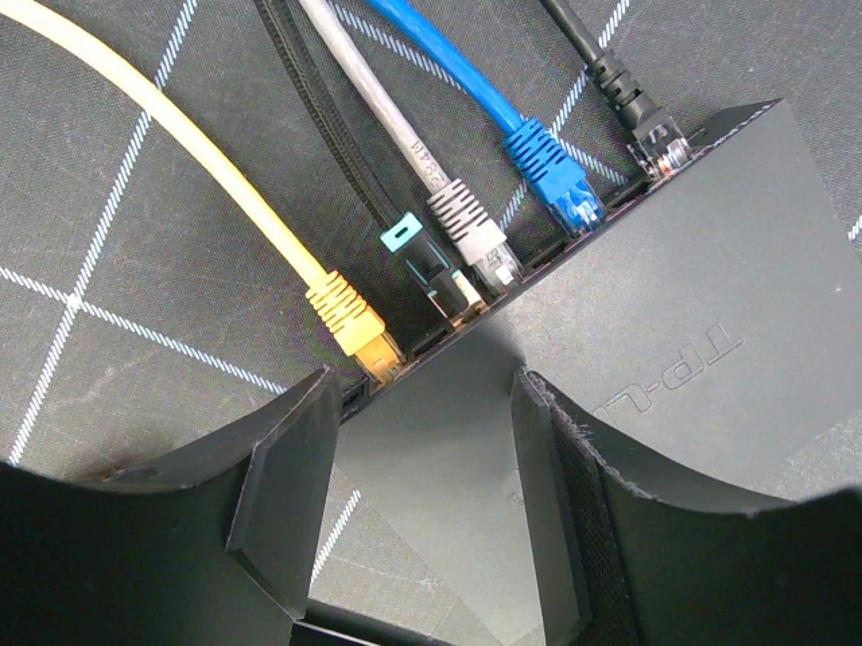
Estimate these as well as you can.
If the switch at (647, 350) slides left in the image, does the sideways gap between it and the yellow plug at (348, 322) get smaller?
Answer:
Yes.
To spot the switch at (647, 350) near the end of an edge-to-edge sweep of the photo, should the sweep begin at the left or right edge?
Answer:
Left.
